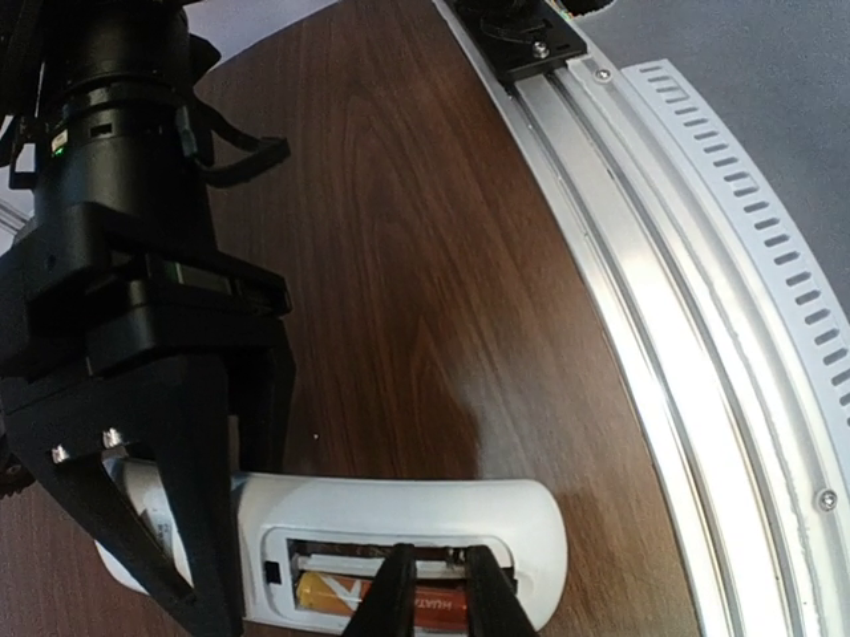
How far must the end effector travel sideways and vertically to aim directly at the orange battery?
Left by 2.9 centimeters / down by 1.2 centimeters
Say the depth of the orange battery.
9.6 centimeters
